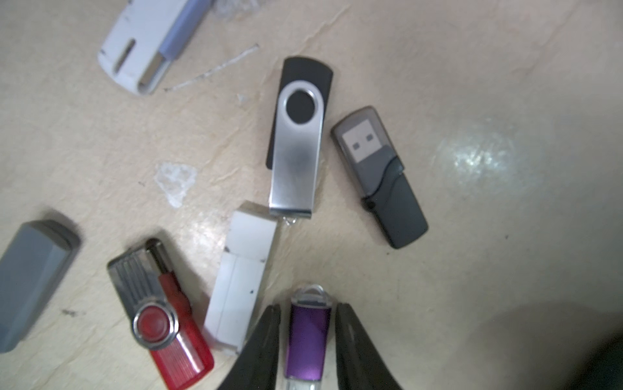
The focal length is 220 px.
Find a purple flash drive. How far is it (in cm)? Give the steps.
Pixel: (310, 316)
Opposite edges: (289, 336), (326, 339)
Size in the image = sqrt((326 - 289)**2 + (339 - 336)**2) = 37 px
True size ~ 1.6 cm
Depth = focal length * true size / size in the image = 220 * 1.6 / 37 = 9.5 cm
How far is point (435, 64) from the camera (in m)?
0.091
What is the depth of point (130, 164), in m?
0.090
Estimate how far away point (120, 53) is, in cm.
7.9
